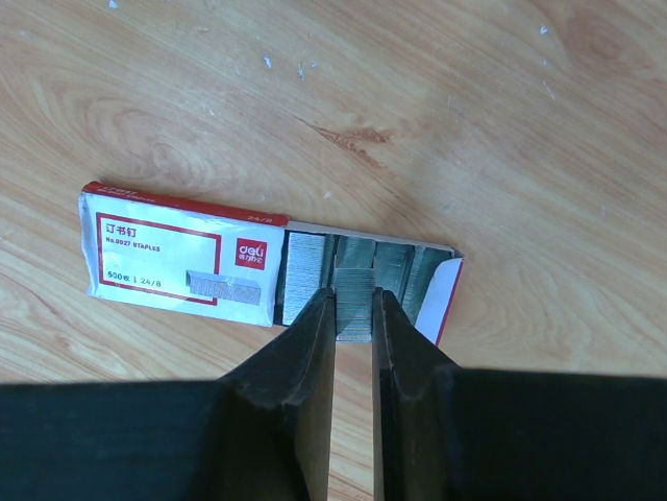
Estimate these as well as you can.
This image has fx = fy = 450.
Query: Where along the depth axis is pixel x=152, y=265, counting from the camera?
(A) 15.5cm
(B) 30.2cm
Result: A
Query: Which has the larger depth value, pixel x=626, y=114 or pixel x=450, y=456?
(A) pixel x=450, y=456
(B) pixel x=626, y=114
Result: B
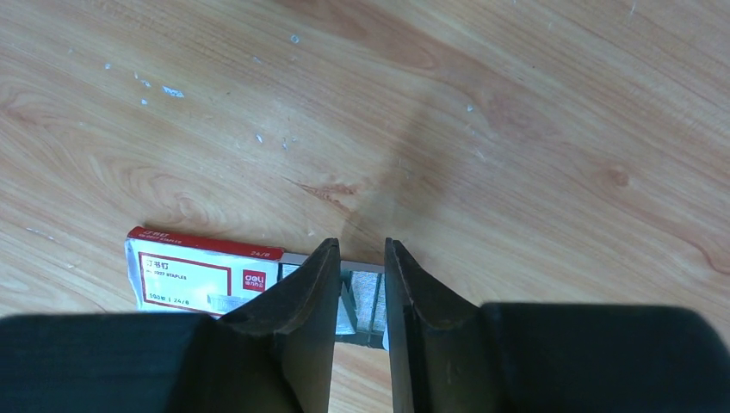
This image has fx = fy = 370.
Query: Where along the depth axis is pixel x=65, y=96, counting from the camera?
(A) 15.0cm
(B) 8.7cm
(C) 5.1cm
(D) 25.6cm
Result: A
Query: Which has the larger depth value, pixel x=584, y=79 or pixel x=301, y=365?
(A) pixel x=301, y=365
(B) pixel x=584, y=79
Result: B
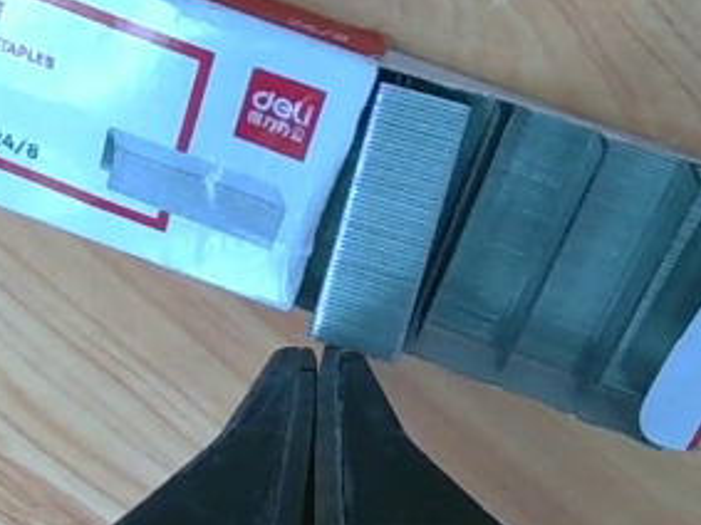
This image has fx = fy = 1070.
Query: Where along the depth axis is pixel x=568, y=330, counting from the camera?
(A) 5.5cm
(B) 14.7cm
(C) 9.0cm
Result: B
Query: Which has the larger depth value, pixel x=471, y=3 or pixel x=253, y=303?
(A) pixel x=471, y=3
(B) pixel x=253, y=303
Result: B
